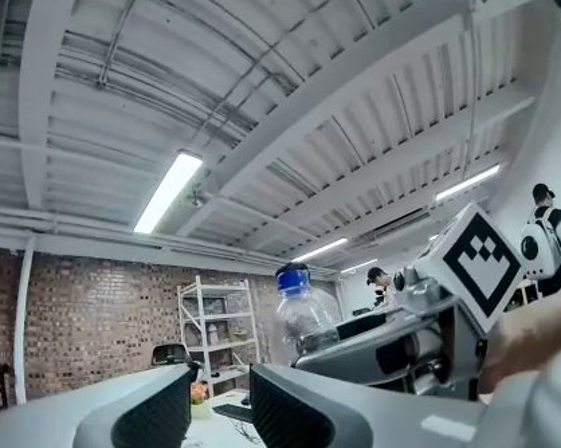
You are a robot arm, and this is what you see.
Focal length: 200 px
The point at (219, 236) is at a depth of 3.7m.
The point at (368, 187) is at a depth of 2.9m.
The point at (346, 192) is at a depth of 3.1m.
The point at (222, 128) is at a depth of 1.8m.
The point at (352, 247) is at a depth of 5.3m.
